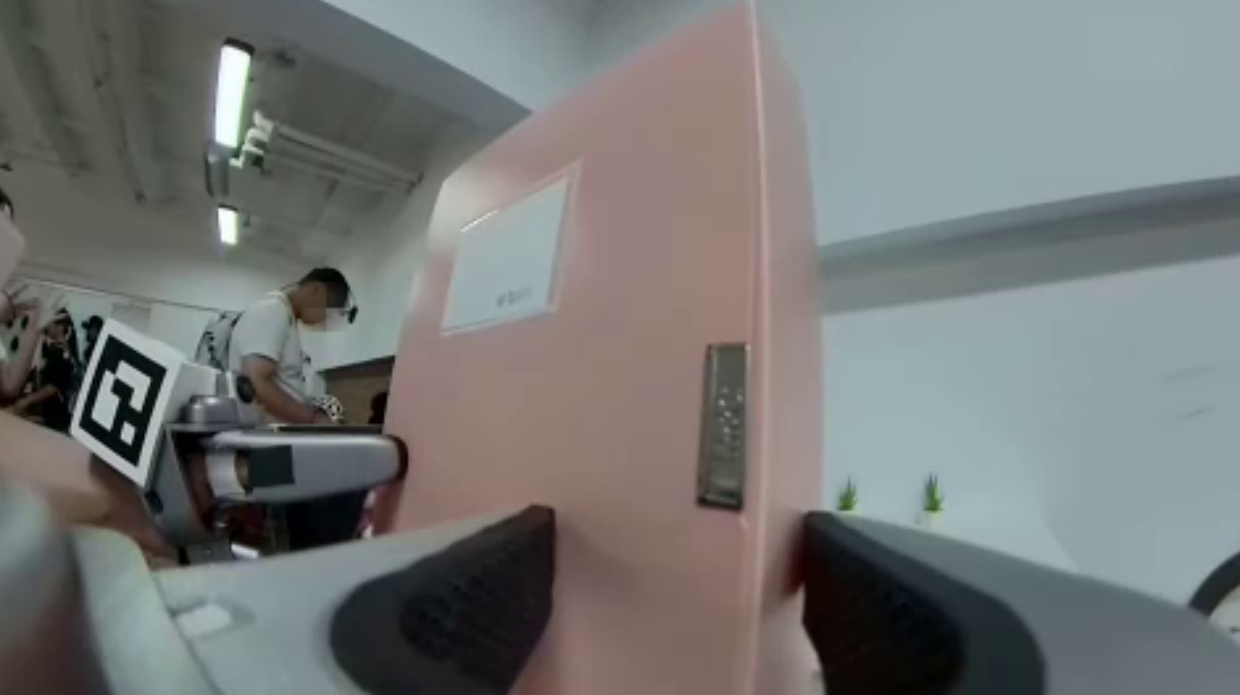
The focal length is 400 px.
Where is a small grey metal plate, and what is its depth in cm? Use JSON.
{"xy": [725, 427], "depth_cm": 8.1}
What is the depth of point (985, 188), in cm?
78.4
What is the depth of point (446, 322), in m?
0.139
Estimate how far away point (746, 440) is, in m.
0.077
